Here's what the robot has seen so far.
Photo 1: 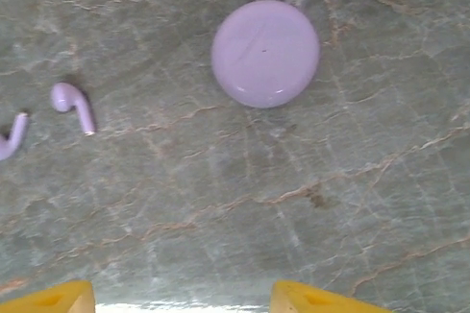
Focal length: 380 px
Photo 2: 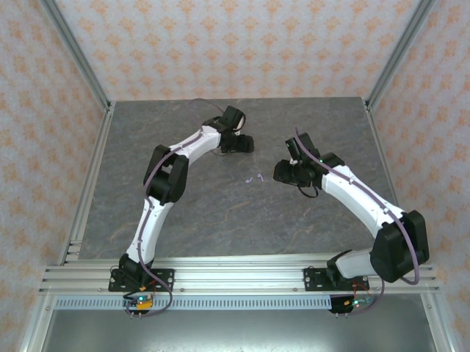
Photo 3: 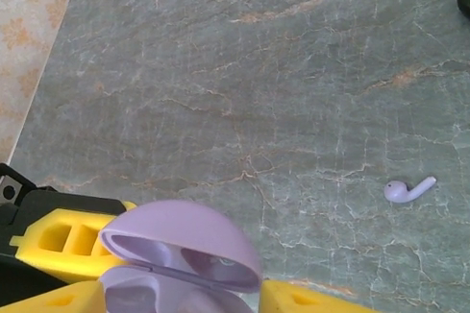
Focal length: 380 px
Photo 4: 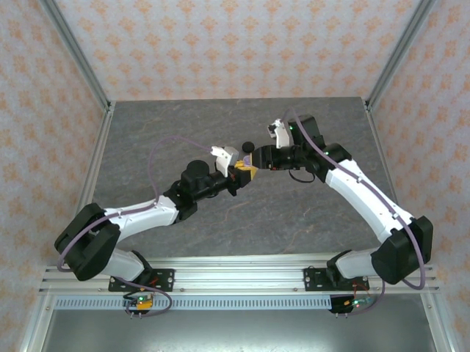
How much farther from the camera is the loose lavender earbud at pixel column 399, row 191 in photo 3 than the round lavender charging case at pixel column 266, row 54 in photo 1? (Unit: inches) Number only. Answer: 4
